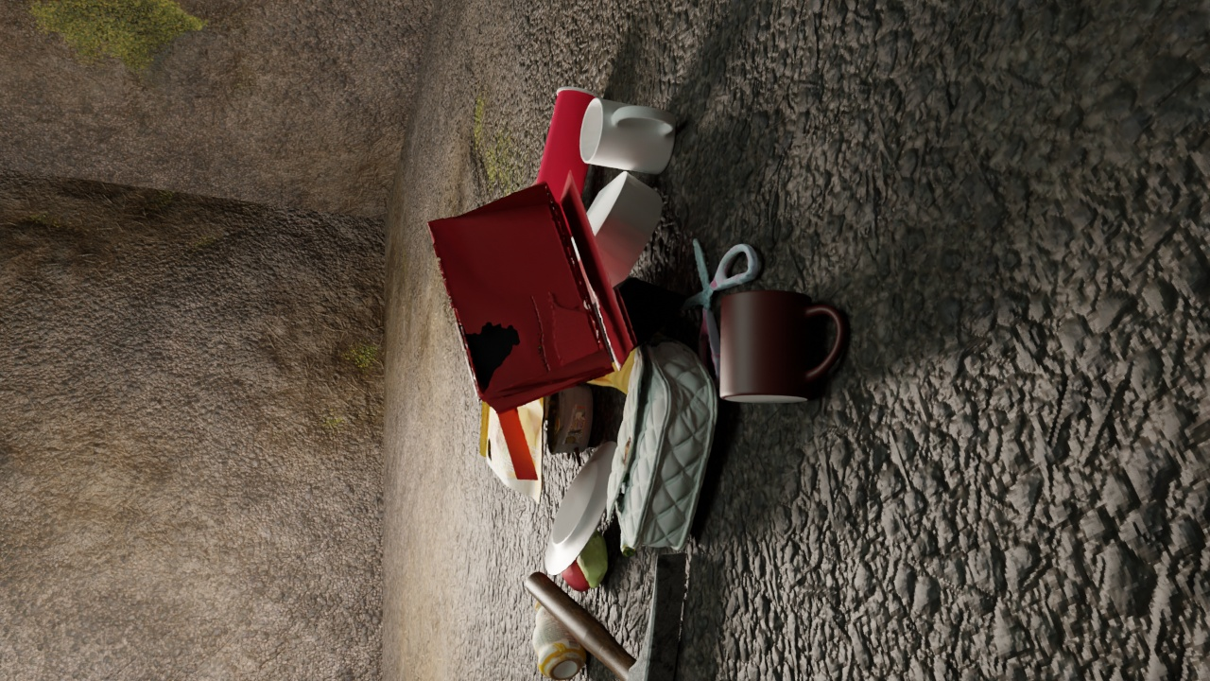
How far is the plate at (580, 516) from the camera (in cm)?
107.2
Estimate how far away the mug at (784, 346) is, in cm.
69.6
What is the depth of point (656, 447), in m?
0.842
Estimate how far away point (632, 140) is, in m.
0.960
